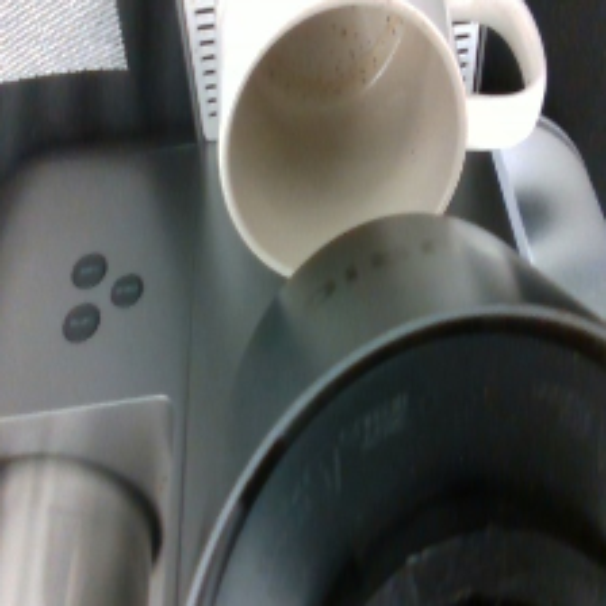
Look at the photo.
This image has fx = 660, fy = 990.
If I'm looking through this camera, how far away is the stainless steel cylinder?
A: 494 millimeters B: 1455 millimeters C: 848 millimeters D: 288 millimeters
D
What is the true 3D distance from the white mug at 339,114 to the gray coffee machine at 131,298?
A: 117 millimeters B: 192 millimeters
A
